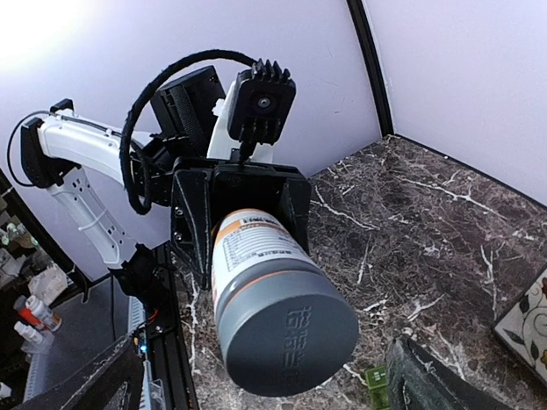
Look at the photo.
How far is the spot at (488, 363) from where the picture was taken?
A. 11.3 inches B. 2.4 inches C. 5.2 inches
A. 11.3 inches
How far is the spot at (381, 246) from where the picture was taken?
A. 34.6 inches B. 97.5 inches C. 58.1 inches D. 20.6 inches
D. 20.6 inches
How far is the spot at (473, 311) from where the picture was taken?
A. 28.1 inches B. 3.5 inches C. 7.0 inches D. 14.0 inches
D. 14.0 inches
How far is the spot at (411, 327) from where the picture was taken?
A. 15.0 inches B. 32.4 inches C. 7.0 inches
A. 15.0 inches
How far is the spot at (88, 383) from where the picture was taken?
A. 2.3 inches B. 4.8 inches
A. 2.3 inches
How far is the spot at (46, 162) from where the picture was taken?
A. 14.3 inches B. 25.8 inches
A. 14.3 inches
